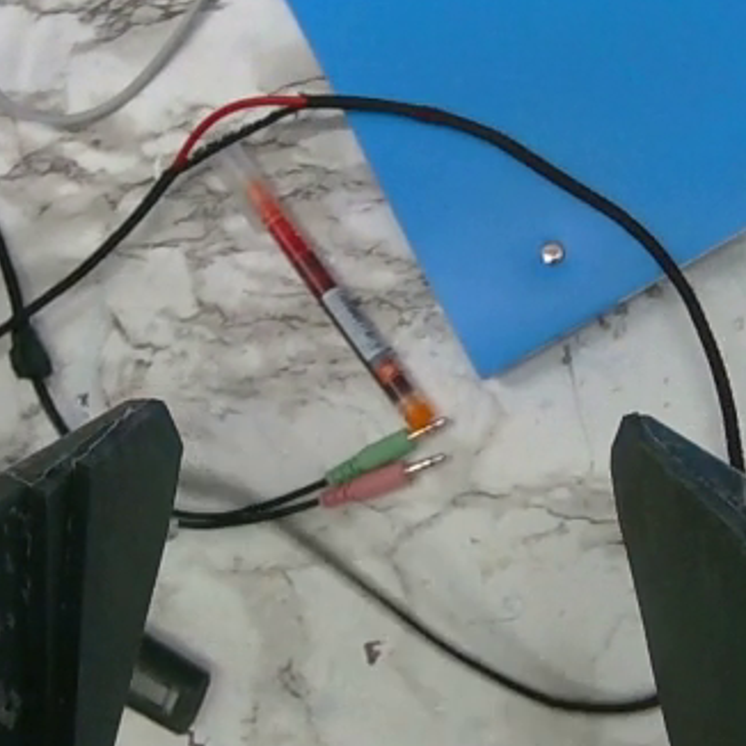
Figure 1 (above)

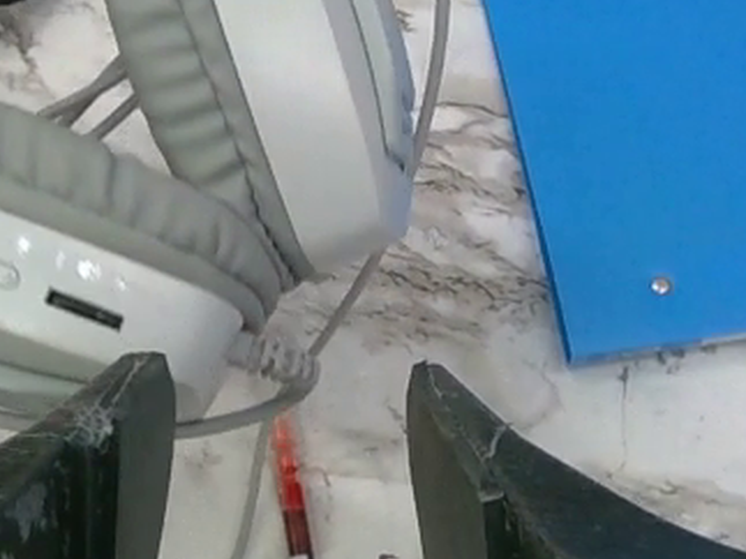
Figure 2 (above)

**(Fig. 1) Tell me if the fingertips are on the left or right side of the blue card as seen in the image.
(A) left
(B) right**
(A) left

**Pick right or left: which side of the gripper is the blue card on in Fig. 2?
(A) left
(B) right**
(B) right

